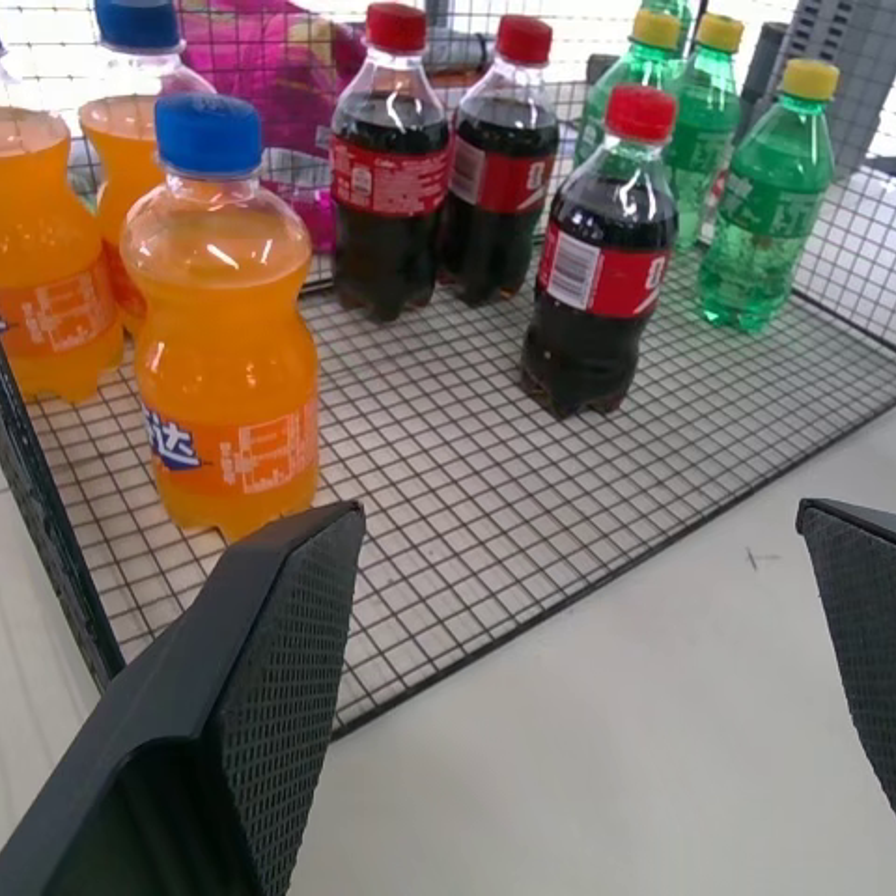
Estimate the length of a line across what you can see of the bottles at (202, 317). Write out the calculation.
Physical size ≈ 4.8 cm
Opposite edges: (141, 325), (297, 306)
Size in the image = sqrt((297 - 141)^2 + (325 - 306)^2) = 157 px
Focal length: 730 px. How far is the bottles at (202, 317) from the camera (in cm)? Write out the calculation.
Depth = focal length * physical size / size in the image = 730 * 4.8 / 157 = 22.3 cm
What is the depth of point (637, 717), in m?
0.258
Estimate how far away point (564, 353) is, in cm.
35.4
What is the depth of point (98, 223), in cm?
30.1
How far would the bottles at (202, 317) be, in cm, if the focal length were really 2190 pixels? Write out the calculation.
Depth = focal length * physical size / size in the image = 2190 * 4.8 / 157 = 67.0 cm
